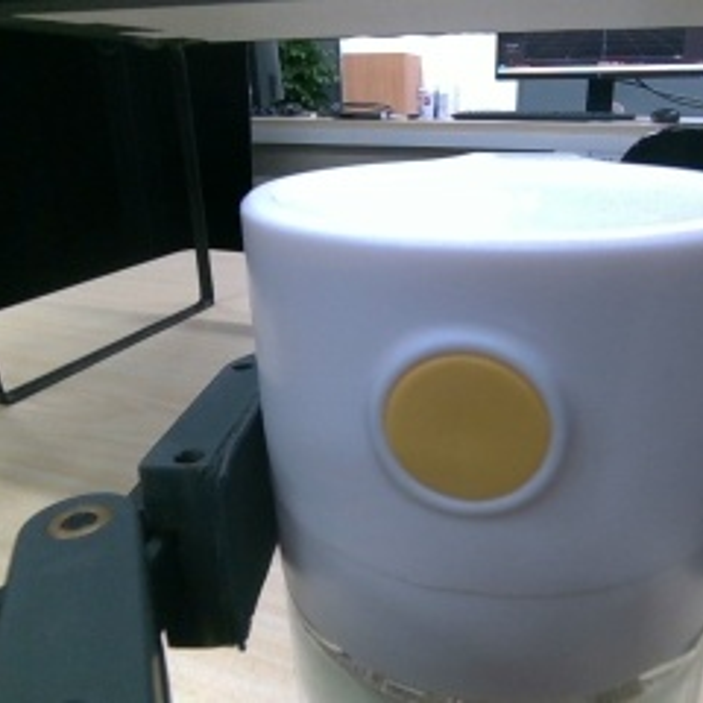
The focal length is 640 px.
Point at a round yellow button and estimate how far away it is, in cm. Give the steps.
Location: (467, 426)
Edges: (391, 387), (540, 462)
Apparent size = √((540 - 391)² + (462 - 387)²) = 167 px
Physical size ≈ 1.5 cm
Depth = focal length × physical size / apparent size = 640 × 1.5 / 167 = 5.7 cm
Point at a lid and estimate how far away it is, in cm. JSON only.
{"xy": [511, 294], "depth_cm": 5.4}
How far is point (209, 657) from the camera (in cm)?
21.6
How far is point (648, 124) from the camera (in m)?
1.484
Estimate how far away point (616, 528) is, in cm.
6.4
